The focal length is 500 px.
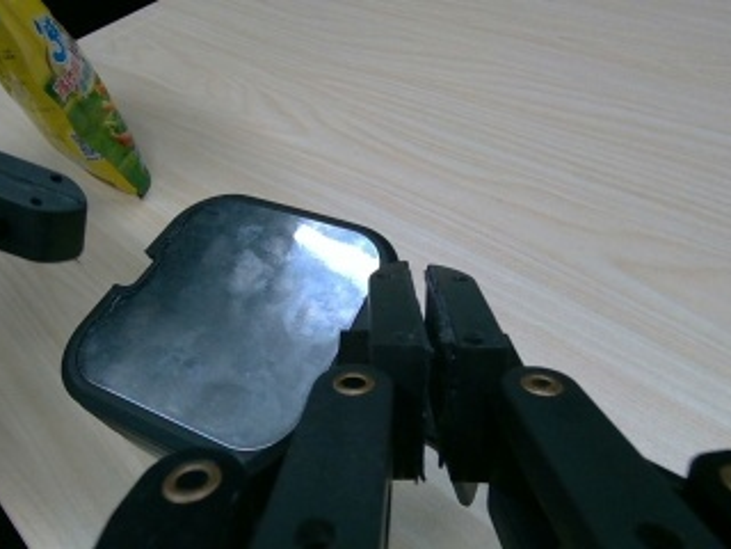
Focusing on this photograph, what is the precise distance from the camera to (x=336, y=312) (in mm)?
122

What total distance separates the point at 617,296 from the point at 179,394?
0.191 m

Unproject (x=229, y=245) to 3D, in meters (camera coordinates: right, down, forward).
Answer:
(-0.038, -0.008, 0.141)

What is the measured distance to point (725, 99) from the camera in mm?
302

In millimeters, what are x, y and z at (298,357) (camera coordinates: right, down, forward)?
(-16, 19, 116)

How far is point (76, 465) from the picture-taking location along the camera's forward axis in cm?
20.1

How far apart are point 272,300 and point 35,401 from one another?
0.165 m

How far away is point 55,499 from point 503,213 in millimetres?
237

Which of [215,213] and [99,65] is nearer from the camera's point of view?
[215,213]

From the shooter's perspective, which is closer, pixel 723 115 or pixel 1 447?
pixel 1 447

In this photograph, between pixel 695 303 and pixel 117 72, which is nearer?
pixel 695 303

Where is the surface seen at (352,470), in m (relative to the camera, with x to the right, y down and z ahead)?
(-0.001, 0.021, 0.054)

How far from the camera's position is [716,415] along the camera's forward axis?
0.184 metres

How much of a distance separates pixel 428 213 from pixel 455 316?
0.617ft

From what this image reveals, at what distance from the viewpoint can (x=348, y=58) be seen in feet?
1.260

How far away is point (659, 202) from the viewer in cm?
25.4

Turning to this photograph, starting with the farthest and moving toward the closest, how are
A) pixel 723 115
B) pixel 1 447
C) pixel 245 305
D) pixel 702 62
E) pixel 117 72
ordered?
pixel 117 72, pixel 702 62, pixel 723 115, pixel 1 447, pixel 245 305

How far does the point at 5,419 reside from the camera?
0.719 feet

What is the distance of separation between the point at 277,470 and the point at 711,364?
0.201 meters

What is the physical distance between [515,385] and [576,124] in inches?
10.98

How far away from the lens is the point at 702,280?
221mm

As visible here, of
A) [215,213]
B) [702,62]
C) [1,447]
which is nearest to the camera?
[215,213]

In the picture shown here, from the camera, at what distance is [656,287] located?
22.2 centimetres
